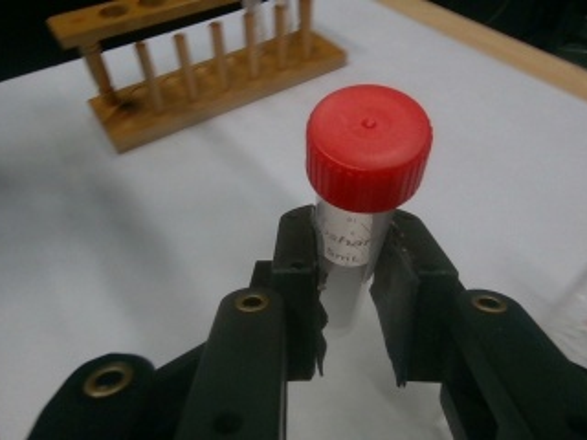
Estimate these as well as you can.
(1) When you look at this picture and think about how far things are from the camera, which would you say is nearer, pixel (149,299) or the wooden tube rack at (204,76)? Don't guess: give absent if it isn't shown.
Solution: That would be pixel (149,299).
